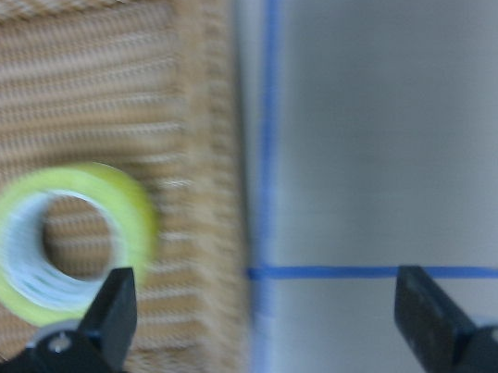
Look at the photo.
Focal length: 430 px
### Tell me the sideways offset of the tape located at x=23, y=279 relative to the end effector. Use cm. Round it. Use a full sentence.
The lateral offset of the tape from the gripper fingertips is 16 cm to the left.

### Up-down offset from the TCP line to the tape, per the wrist camera in cm? Round it. Use a full sentence.
The gripper's vertical error to the tape, expressed in its own frame, is 7 cm down.

### How far ahead of the fingertips, along the gripper's axis, is the tape in cm? Round it. Use a full sentence.
Projected onto the approach axis, the distance from the fingertips to the tape comes to 13 cm.

